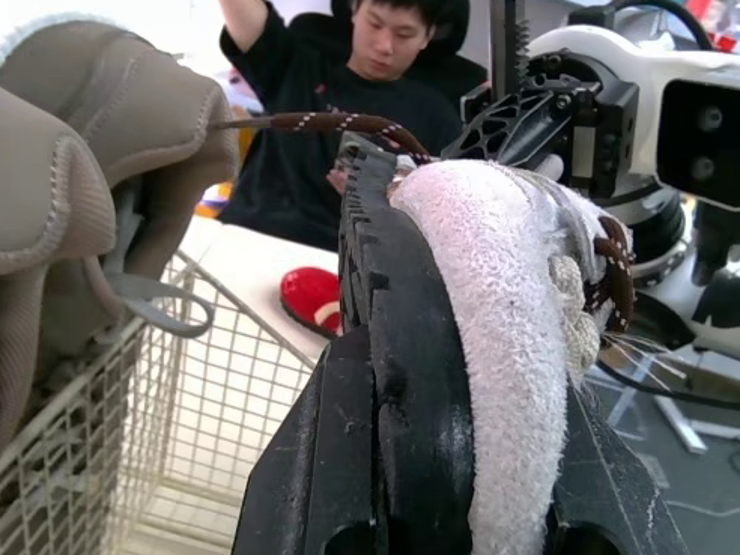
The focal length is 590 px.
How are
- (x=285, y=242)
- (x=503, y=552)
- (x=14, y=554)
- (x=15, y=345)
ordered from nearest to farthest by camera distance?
(x=503, y=552)
(x=15, y=345)
(x=14, y=554)
(x=285, y=242)

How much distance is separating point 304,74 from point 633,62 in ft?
3.717

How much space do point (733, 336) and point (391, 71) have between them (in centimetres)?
103.4

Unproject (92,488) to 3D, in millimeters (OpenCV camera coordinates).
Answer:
(-121, 92, 255)

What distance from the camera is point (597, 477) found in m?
0.060

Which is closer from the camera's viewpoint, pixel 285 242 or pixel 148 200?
pixel 148 200

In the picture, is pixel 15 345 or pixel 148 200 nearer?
pixel 15 345

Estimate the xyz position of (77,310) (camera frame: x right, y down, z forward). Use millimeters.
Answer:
(-92, 10, 186)

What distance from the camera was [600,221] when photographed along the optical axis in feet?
0.364

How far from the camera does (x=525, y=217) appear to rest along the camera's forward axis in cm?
7.8

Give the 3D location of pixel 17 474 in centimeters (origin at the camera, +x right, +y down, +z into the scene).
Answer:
(-11.0, 6.1, 18.2)

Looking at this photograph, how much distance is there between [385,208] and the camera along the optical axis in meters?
0.097

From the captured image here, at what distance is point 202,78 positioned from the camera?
186mm

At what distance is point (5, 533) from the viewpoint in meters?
0.202

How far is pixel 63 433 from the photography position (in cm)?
21.2

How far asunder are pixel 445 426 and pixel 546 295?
0.065ft

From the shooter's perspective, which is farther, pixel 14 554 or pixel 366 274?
pixel 14 554

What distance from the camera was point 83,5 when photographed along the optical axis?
0.644 ft

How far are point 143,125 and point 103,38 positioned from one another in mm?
33

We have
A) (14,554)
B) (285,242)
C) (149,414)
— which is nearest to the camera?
(14,554)

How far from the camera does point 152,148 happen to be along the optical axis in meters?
0.174

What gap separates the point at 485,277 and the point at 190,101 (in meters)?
0.140

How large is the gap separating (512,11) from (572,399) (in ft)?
0.549
